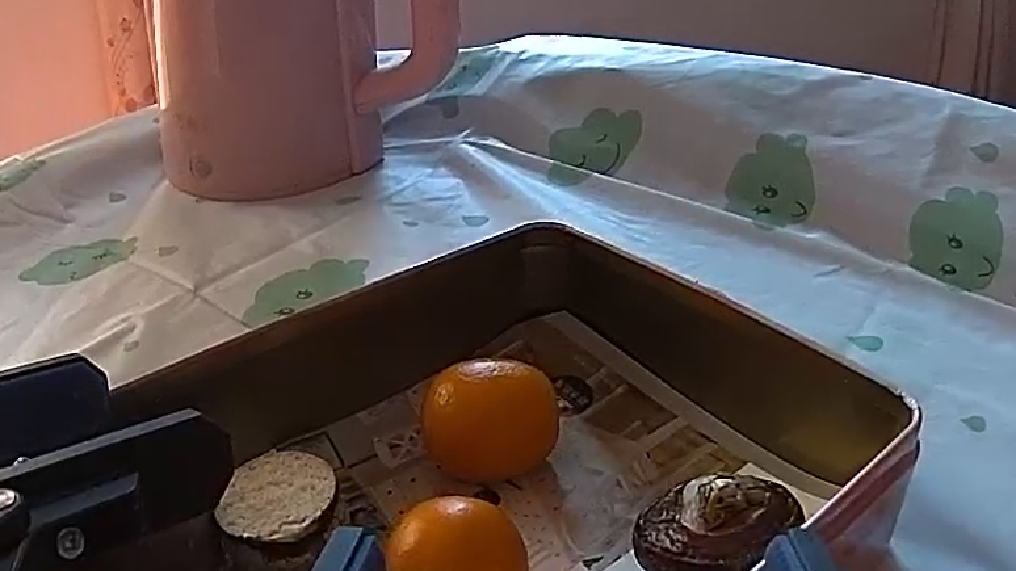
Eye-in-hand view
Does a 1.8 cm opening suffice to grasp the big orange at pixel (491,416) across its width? No
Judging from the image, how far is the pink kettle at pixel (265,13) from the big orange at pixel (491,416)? About 28.2 cm
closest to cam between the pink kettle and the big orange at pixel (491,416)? The big orange
